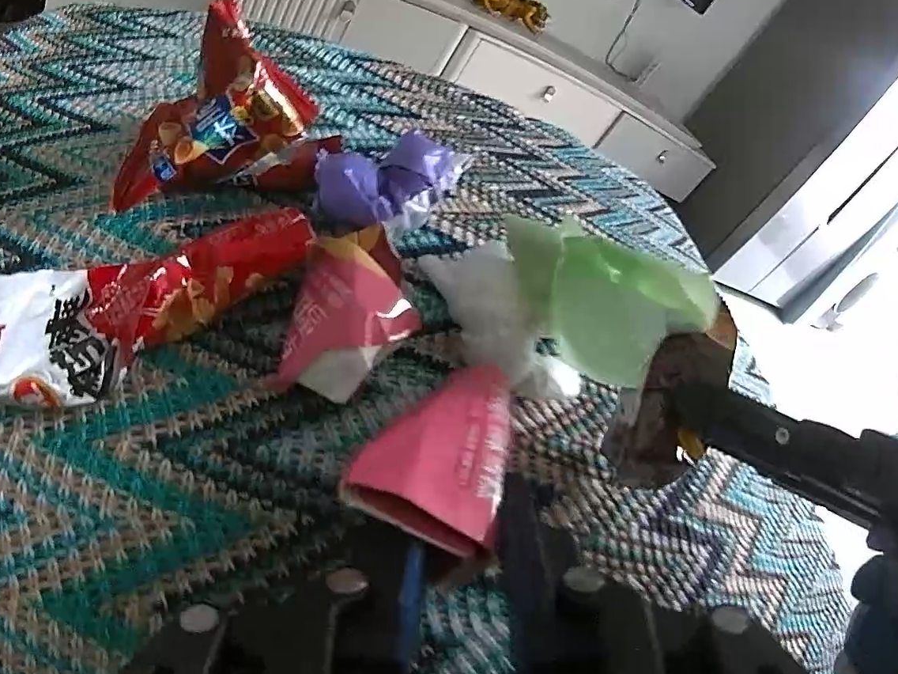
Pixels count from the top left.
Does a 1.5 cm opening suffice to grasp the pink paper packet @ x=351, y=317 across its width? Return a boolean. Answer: False
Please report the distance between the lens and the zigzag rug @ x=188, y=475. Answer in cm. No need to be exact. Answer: It's 11 cm away.
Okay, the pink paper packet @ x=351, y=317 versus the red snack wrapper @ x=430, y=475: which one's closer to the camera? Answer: The red snack wrapper is closest.
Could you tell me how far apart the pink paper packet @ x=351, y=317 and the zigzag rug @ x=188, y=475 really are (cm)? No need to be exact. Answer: About 6 cm, straight-line.
